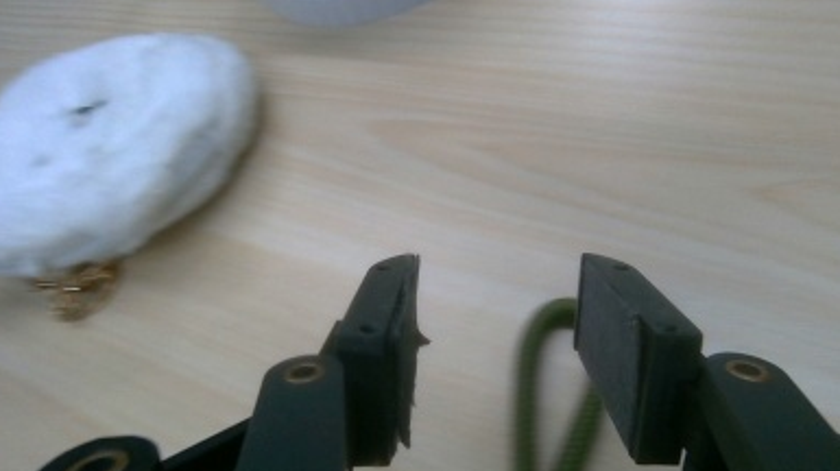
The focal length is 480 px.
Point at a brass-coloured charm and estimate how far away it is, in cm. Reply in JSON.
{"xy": [81, 288], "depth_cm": 19.9}
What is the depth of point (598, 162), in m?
0.17
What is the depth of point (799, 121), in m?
0.15
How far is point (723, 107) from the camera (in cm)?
16.2
